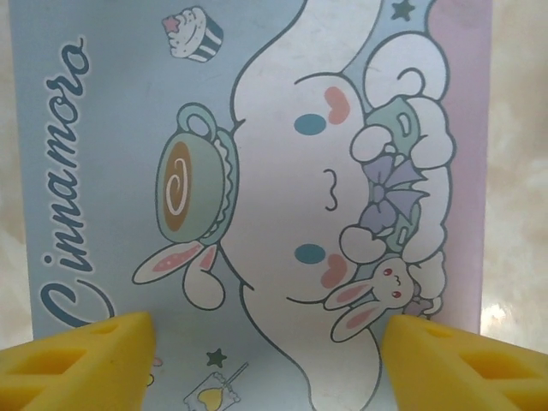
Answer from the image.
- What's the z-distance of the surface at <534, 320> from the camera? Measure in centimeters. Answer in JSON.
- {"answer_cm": 15.8}
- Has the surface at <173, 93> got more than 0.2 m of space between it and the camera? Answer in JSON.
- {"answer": false}
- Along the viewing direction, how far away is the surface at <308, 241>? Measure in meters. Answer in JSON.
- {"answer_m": 0.102}
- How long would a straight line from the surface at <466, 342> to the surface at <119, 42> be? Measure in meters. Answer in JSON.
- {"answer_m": 0.120}
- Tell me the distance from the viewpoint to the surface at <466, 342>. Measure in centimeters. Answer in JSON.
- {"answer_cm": 7.3}
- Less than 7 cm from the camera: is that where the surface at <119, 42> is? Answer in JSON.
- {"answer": false}
